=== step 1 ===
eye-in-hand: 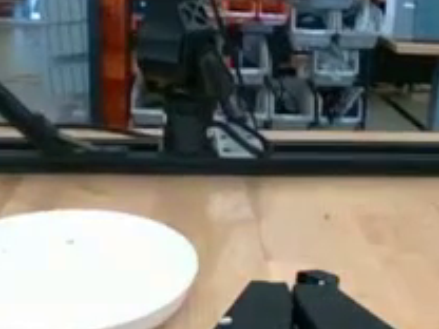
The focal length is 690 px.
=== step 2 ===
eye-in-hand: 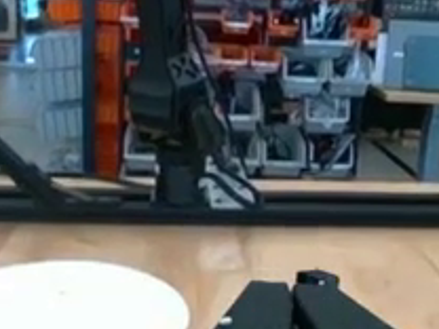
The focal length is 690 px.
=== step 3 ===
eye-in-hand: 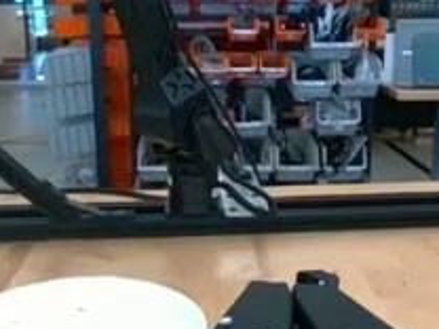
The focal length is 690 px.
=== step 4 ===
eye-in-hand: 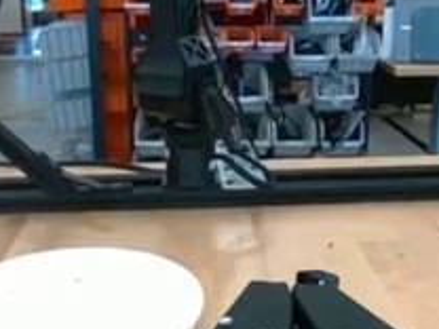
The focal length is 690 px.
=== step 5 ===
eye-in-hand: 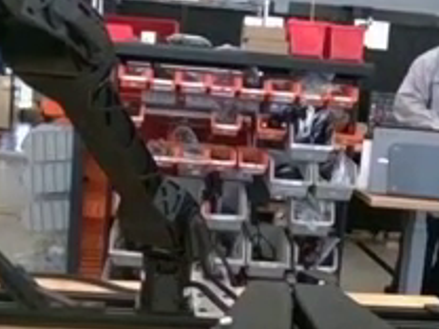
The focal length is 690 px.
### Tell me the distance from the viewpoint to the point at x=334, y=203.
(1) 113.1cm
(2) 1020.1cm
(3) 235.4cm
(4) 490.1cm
3

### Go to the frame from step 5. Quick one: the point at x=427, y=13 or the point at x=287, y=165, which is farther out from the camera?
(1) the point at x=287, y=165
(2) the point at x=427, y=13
2

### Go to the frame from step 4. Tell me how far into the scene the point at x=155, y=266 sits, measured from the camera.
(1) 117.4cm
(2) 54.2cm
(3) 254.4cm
2

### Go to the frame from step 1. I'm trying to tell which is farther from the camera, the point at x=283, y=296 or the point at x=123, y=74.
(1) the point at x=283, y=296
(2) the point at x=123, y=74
2

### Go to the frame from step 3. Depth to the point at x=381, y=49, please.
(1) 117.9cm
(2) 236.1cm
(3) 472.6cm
2

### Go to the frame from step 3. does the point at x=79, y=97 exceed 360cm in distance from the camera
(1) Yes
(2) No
2

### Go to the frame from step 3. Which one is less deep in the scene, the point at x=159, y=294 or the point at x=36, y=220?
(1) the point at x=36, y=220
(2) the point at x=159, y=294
2

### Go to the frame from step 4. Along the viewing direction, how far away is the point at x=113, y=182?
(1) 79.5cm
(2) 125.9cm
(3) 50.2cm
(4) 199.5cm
1

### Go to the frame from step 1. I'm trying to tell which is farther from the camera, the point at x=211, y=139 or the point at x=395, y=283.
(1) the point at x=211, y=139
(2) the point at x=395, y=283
1

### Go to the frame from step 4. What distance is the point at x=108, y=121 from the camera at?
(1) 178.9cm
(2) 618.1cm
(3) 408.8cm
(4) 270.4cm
4

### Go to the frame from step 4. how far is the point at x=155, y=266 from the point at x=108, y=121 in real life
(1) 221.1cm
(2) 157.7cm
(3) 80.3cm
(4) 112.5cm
1

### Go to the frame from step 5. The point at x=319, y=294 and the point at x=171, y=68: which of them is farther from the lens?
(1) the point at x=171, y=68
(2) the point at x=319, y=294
1

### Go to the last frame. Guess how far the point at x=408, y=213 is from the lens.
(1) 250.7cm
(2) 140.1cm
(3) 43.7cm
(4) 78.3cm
1

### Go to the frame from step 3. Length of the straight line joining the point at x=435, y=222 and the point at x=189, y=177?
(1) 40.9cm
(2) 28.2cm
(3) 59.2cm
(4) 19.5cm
2

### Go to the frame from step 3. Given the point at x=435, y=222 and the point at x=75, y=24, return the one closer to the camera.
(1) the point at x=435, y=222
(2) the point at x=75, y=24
1

